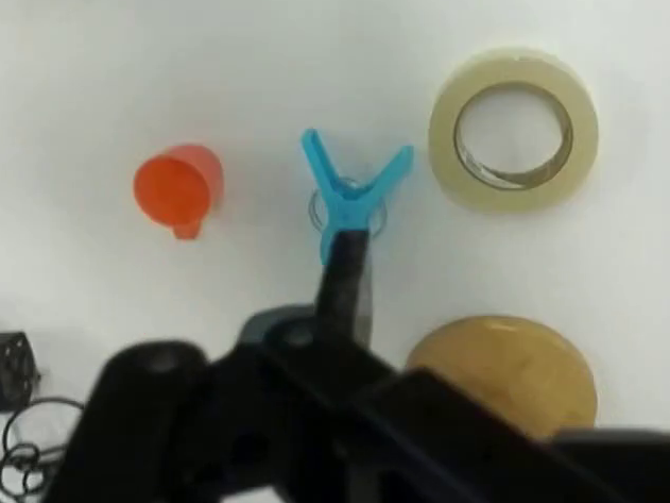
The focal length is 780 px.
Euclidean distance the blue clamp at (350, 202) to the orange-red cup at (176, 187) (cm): 12.4
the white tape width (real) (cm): 11.7
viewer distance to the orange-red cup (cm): 55.5
